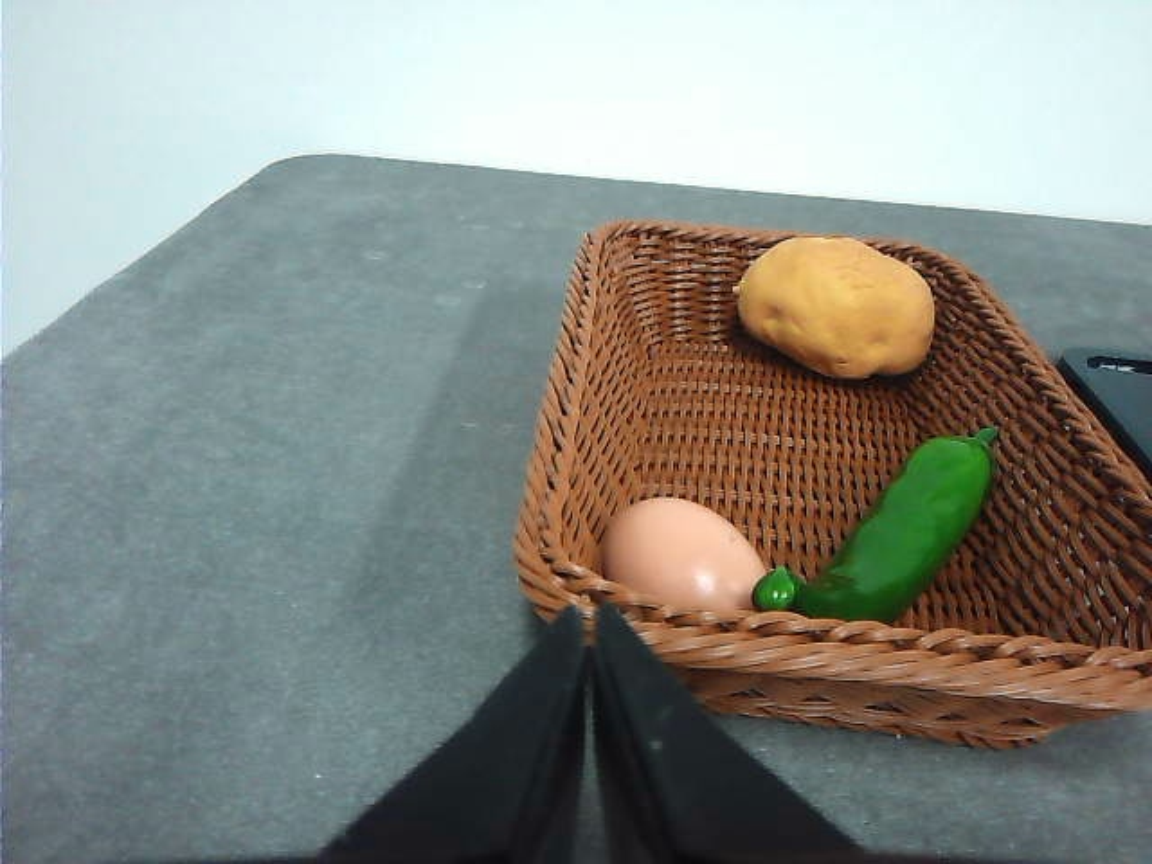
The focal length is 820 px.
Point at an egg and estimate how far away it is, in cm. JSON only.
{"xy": [674, 549], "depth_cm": 25.5}
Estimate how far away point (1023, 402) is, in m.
0.327
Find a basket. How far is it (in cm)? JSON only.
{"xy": [1026, 639], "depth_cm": 20.2}
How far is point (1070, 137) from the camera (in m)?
0.695
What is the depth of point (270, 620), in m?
0.276
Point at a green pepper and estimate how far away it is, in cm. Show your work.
Location: (926, 512)
Edges: (869, 511), (929, 583)
Size in pixels = √((929 - 869)² + (583 - 511)²) = 94 px
Real size ≈ 3.1 cm
Depth = focal length · real size / size in pixels = 820 · 3.1 / 94 = 27.0 cm
